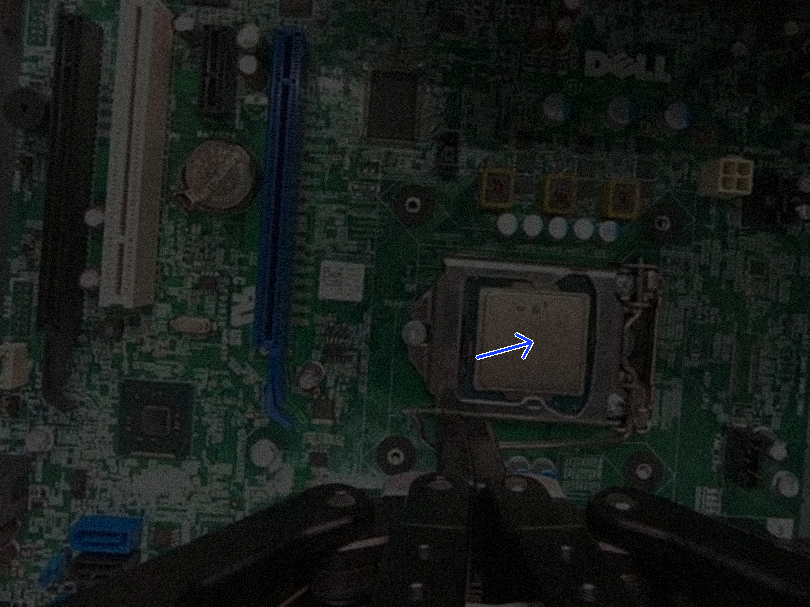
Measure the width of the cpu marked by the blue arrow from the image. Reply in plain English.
About 33 millimeters.
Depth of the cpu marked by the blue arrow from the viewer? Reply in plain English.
Roughly 176 millimeters from the viewpoint.
